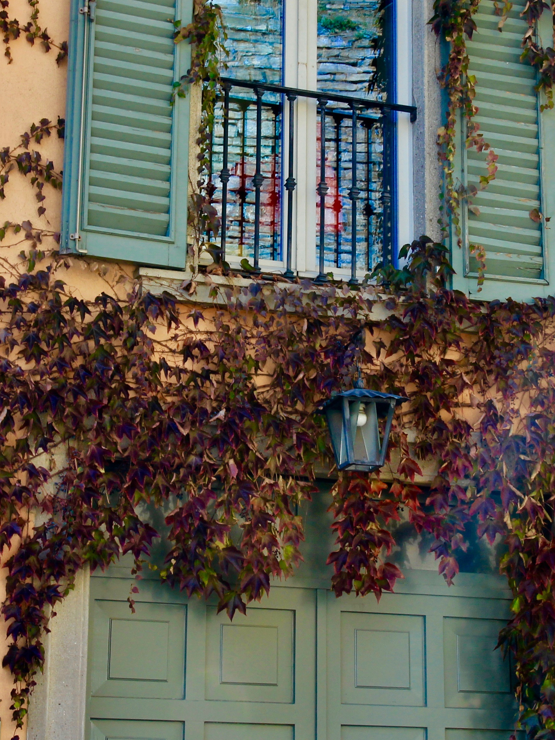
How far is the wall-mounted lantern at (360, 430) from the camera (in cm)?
478.5
